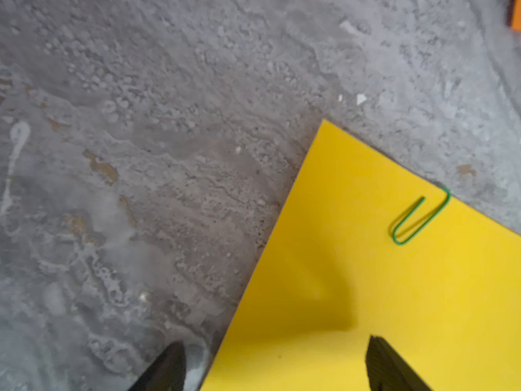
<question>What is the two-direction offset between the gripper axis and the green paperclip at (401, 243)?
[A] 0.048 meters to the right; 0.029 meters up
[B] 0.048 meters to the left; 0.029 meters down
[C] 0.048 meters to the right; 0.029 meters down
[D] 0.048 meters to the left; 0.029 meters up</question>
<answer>A</answer>
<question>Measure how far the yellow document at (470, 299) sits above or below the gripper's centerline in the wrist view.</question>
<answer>0.004 meters up</answer>
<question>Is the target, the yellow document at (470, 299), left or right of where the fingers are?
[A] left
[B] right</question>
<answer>B</answer>
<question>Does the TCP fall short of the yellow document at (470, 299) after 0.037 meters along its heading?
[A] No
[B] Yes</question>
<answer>A</answer>
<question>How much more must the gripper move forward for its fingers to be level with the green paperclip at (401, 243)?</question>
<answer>0.021 meters</answer>
